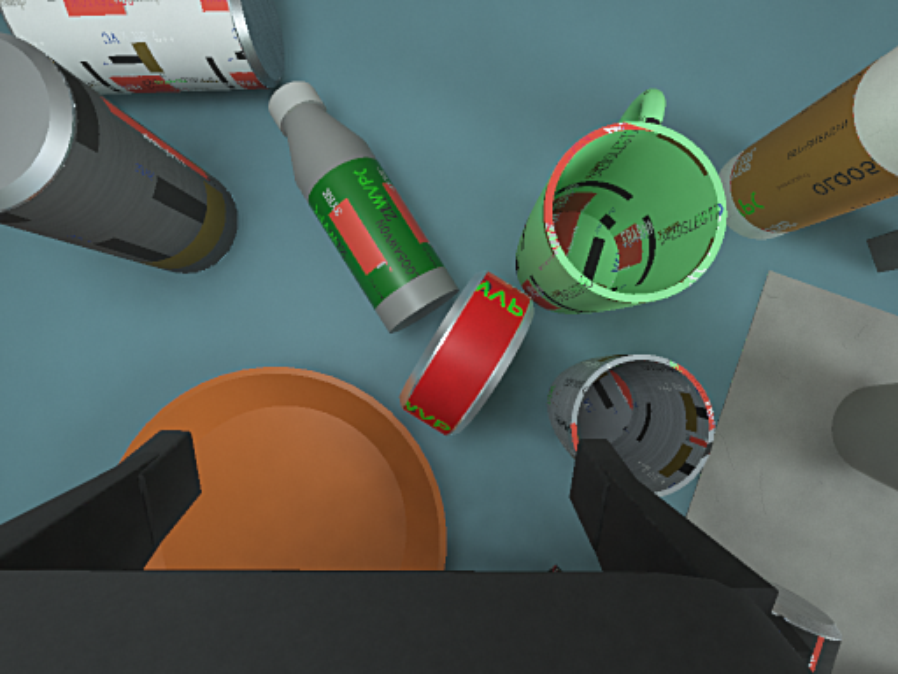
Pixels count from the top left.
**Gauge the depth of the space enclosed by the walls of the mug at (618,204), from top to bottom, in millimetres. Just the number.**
89

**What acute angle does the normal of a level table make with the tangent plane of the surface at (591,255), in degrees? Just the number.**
90

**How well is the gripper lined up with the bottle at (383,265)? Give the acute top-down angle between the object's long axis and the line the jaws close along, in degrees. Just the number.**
56

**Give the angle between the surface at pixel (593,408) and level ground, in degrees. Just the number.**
0

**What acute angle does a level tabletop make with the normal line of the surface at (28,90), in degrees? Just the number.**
90

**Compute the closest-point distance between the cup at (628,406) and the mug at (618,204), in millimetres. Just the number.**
22

